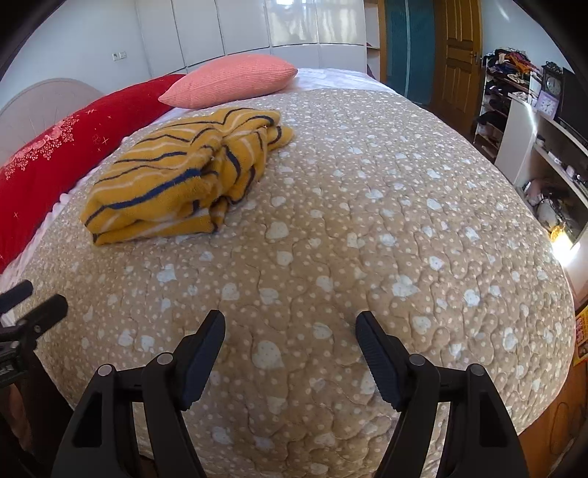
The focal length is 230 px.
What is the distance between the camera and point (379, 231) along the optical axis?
0.541 ft

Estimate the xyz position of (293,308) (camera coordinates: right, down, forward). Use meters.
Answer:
(0.002, 0.034, 0.138)

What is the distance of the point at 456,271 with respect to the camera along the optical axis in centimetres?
13.5

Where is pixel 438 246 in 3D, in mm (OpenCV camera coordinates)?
(117, -6, 150)

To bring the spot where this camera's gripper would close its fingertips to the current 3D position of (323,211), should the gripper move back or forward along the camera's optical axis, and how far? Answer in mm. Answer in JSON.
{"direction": "forward", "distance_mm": 58}

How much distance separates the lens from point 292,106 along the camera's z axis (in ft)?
1.36

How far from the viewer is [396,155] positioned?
243mm

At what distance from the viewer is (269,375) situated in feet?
0.38

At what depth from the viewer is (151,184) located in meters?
0.14

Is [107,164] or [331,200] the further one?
[107,164]

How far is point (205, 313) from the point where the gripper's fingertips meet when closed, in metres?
0.06

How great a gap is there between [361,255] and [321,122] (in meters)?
0.30

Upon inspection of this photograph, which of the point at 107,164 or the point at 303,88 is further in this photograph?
the point at 303,88

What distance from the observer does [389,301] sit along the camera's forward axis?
0.434 feet

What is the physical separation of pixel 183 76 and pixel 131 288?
132.8 centimetres

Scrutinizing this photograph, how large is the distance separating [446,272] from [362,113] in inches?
14.45

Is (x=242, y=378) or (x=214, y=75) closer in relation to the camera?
(x=242, y=378)

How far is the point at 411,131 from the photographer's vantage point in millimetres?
292

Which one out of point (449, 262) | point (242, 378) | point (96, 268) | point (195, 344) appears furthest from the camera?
point (96, 268)

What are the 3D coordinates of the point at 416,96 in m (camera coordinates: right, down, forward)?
(1.791, -2.215, 2.249)

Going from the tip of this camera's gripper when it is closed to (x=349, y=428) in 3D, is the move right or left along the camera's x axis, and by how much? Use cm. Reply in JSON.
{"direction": "right", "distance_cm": 3.1}

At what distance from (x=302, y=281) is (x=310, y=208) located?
0.07m

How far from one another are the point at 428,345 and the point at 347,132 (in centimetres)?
30.9

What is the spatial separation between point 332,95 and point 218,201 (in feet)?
1.64

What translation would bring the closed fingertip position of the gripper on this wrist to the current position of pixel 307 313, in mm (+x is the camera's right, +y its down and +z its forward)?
(10, 0, 6)

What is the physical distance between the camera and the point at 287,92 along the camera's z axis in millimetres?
561

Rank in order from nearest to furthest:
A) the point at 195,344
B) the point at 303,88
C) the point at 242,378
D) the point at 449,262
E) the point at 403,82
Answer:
the point at 195,344 → the point at 242,378 → the point at 449,262 → the point at 303,88 → the point at 403,82
